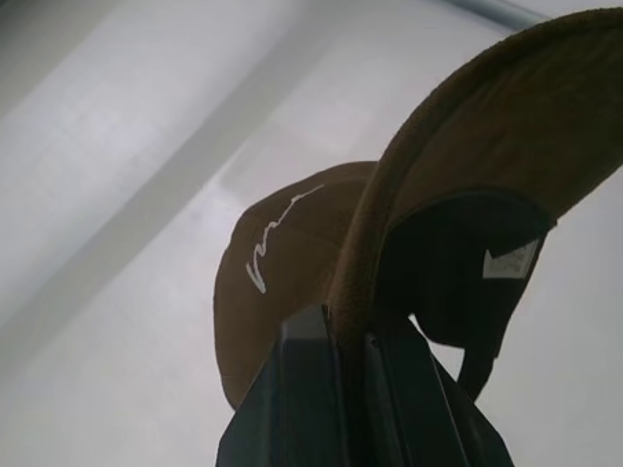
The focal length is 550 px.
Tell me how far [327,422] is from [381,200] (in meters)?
0.036

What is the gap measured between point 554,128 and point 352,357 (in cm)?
6.8

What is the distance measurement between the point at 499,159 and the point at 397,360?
0.199ft

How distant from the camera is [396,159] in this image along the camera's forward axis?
84mm

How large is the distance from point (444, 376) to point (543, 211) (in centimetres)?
7.4

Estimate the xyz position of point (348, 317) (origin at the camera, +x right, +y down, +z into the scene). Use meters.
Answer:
(0.005, 0.013, 0.082)

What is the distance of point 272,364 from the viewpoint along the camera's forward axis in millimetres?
74

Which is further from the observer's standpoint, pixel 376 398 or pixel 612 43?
pixel 612 43

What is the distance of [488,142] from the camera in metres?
0.112

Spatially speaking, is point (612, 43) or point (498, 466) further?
point (612, 43)

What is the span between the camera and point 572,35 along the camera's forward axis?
96mm

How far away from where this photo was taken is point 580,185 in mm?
131

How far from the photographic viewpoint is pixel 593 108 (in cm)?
11.3

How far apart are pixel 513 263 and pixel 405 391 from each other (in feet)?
0.271

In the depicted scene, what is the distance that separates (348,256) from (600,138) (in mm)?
69

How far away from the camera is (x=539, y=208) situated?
0.437ft

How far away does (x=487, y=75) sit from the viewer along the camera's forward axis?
0.093 meters

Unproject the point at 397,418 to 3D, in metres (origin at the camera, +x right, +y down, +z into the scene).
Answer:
(0.011, 0.023, 0.067)

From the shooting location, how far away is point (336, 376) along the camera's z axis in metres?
0.071

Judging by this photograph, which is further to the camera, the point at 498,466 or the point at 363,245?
the point at 363,245

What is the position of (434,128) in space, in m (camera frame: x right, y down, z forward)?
(0.019, -0.016, 0.086)
